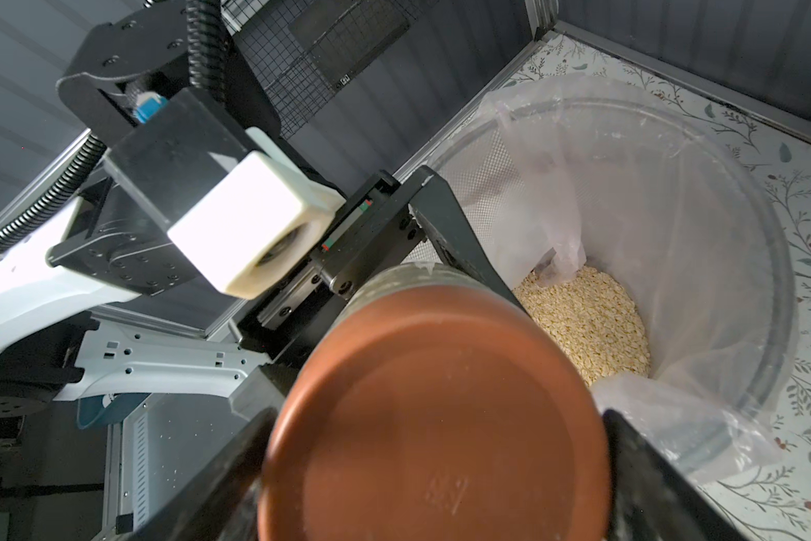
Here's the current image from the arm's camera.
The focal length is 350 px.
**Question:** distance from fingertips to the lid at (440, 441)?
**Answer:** 0.024 m

